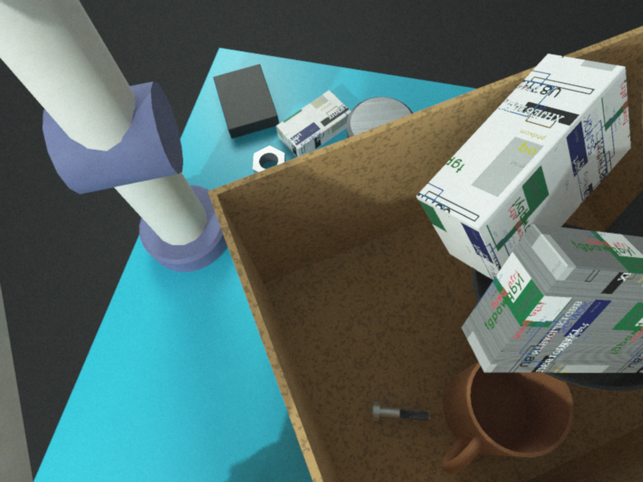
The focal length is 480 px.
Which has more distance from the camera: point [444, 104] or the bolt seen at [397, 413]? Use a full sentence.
Out of the bolt seen at [397, 413] and point [444, 104], the one further from the camera is the bolt seen at [397, 413].
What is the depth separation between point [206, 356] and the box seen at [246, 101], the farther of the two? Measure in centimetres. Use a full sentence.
The range offset of the box seen at [246, 101] beyond point [206, 356] is 10.8 cm.
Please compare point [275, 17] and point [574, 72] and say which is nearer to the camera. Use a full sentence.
The nearer to the camera, of point [275, 17] and point [574, 72], is point [574, 72].
